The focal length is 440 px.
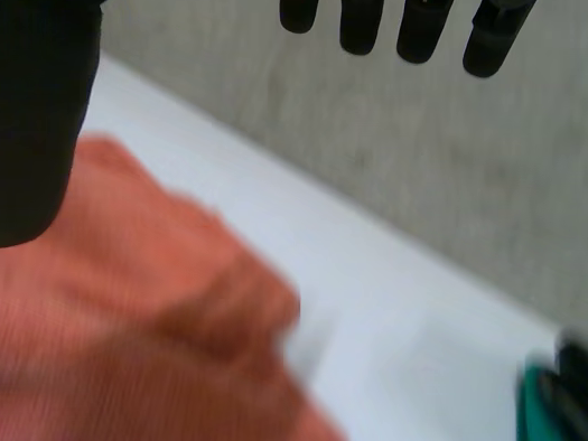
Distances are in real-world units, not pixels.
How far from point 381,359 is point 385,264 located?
0.204 metres

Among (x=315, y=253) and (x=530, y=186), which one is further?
(x=530, y=186)

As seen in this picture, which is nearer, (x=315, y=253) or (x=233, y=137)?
(x=315, y=253)

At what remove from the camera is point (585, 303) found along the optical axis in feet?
2.222

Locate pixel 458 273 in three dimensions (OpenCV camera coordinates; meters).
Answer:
(0.258, 0.083, 0.704)

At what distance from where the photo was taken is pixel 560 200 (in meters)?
0.645

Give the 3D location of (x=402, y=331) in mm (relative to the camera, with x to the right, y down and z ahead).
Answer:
(112, 115, 463)

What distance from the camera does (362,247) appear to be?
602 mm

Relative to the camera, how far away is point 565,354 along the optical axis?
426 mm

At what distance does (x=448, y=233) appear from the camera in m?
0.708

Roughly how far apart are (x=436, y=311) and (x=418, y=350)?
110mm

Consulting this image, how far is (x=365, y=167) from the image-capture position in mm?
717

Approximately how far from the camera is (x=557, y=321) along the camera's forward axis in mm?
697

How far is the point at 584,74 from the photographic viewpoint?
591 millimetres

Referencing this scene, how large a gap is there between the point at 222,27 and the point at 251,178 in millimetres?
287

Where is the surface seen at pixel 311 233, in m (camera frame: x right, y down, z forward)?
(0.022, 0.016, 0.561)

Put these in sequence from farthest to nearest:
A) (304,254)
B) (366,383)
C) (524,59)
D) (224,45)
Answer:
(224,45) > (524,59) > (304,254) > (366,383)

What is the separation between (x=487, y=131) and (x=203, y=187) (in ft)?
1.378

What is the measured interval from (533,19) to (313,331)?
517 millimetres

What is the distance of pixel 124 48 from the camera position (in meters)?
0.785

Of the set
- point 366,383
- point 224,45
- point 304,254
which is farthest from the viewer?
point 224,45

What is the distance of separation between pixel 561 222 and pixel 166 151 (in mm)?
570
